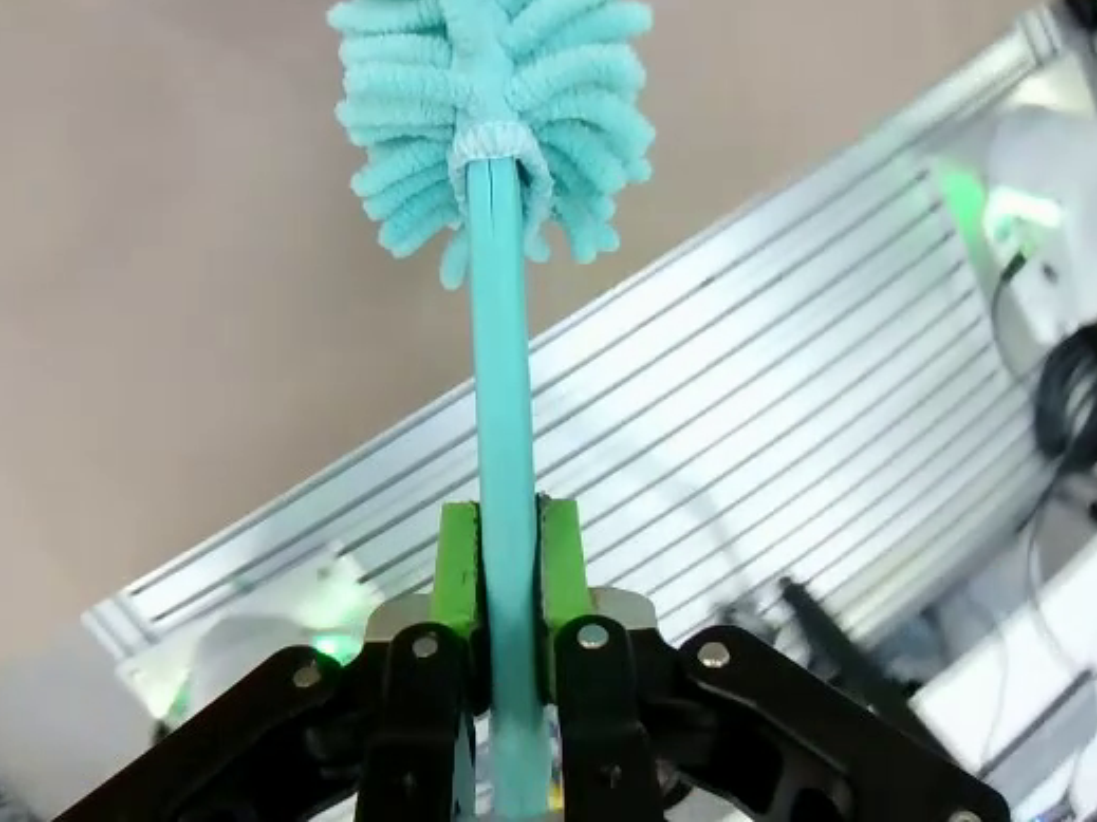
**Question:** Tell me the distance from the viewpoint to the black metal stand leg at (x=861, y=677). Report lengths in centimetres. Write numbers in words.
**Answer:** Thirty-nine centimetres.

